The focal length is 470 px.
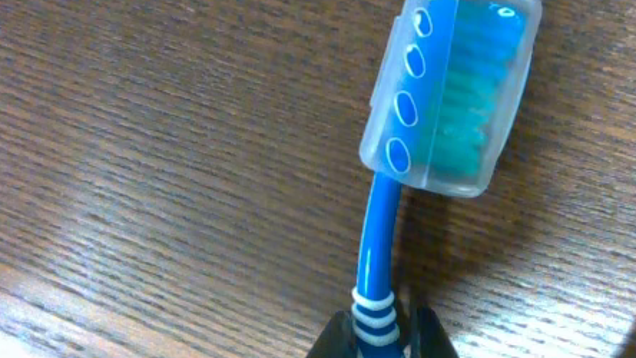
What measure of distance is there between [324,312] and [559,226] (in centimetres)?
5.3

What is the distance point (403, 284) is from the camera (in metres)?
0.10

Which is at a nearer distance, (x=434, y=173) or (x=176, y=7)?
(x=434, y=173)

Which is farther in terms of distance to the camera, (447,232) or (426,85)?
(447,232)

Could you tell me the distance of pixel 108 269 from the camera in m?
0.12

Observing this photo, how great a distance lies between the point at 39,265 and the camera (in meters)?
0.12

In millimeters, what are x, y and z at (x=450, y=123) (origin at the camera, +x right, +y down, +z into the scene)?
(22, -9, 75)

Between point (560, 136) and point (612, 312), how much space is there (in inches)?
1.50

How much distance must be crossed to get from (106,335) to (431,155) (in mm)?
92

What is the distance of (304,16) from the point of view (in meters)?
0.09

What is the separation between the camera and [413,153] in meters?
0.08

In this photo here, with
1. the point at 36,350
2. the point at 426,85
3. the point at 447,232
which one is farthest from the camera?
the point at 36,350

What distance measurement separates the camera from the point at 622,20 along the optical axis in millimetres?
80

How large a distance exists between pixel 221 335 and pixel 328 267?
0.03 metres

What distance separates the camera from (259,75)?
0.322ft

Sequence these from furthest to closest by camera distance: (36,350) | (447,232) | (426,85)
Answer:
(36,350)
(447,232)
(426,85)

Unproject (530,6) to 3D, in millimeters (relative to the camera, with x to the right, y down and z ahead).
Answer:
(36, -29, 74)

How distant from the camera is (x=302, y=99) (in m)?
0.10

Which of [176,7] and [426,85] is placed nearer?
[426,85]

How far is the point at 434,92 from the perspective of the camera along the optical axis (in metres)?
0.07

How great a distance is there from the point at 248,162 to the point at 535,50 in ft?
0.20

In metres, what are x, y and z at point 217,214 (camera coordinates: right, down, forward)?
(-0.022, 0.008, 0.106)

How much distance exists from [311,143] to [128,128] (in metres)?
0.04
